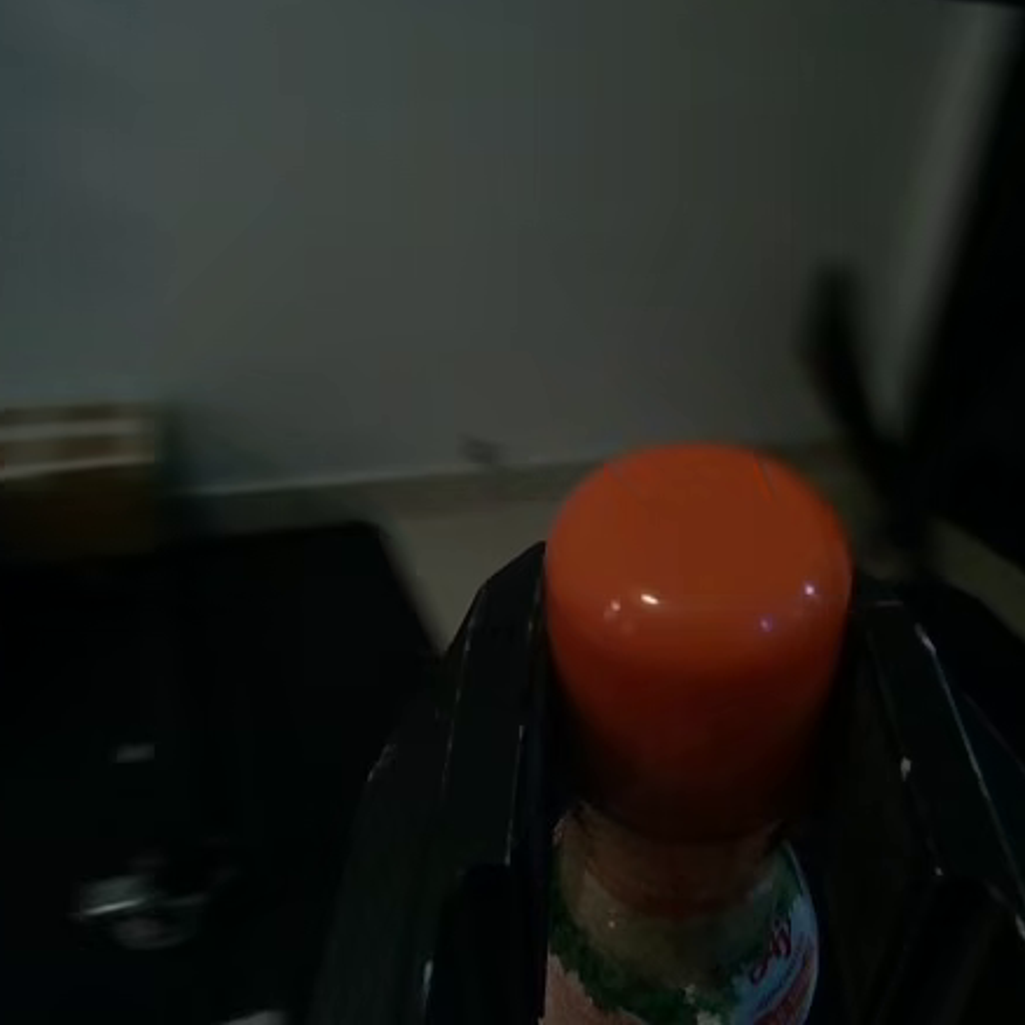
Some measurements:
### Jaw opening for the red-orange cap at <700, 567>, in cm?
2.3 cm.

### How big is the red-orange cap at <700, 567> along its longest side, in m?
0.036 m.

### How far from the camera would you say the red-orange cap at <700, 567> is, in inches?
2.9 in.

